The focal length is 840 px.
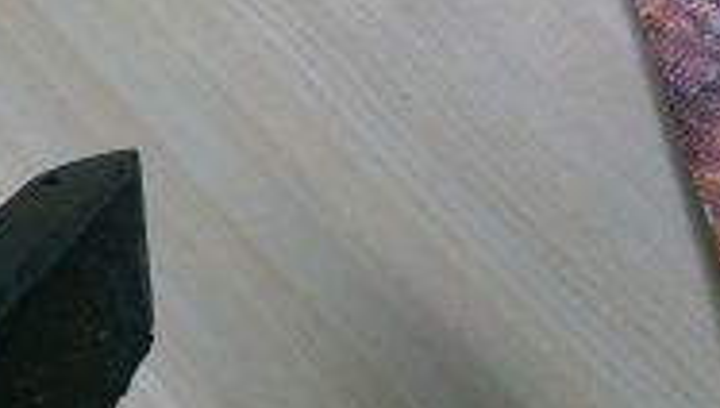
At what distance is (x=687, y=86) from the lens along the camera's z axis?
15.8 cm

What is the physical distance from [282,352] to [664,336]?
6.9 centimetres

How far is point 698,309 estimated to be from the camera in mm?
151

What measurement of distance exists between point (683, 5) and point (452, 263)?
0.069 metres

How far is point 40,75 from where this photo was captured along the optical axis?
6.64 inches

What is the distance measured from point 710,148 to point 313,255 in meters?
0.077

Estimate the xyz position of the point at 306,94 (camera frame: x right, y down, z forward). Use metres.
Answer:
(-0.010, -0.022, 0.165)

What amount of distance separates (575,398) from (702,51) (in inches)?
2.78

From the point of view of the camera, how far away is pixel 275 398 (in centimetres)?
15.2

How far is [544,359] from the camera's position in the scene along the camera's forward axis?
0.495 feet

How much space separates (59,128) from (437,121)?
0.243 feet

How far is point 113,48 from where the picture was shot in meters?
0.170

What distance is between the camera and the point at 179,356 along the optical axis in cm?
15.4

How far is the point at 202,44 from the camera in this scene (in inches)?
6.64

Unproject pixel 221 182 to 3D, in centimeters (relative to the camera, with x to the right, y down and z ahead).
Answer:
(-2.6, -0.4, 16.2)

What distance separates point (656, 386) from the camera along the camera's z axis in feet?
0.488

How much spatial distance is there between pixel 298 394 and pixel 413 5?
0.259 ft

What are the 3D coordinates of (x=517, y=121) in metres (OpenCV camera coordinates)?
(0.031, -0.016, 0.162)
